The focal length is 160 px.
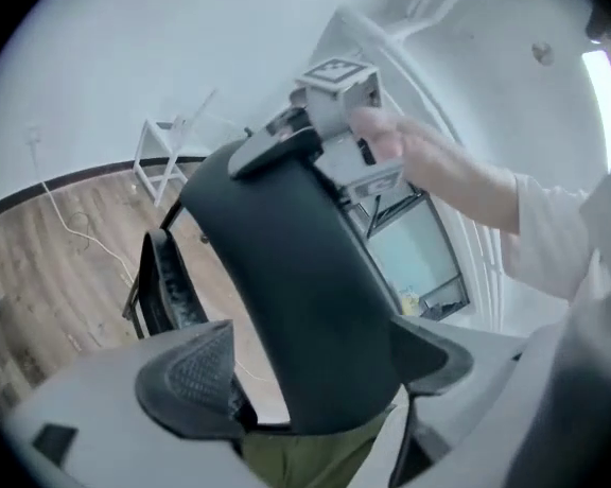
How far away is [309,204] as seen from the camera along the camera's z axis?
0.149 meters

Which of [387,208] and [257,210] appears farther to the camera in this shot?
[387,208]

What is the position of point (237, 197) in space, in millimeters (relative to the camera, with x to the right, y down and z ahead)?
(-77, -52, 170)

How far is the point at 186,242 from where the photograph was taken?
0.992 m

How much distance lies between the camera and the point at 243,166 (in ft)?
0.520

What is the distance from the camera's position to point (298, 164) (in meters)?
0.155

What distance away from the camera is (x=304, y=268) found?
147mm

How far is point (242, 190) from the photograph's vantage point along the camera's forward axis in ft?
0.554

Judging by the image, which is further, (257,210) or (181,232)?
(181,232)

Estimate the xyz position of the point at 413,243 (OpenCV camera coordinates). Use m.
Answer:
(1.720, -0.010, 2.255)

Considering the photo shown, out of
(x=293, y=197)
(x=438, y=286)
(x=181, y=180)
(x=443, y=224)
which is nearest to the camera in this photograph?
(x=293, y=197)

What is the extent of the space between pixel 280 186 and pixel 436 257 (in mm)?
3167

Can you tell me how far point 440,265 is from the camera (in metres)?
2.351

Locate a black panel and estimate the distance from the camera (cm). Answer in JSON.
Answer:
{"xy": [297, 272], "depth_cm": 14.9}

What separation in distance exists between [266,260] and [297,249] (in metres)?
0.034

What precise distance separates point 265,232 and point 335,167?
0.299 feet

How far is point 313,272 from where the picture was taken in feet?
0.475

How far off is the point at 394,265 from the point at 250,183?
275.1 centimetres
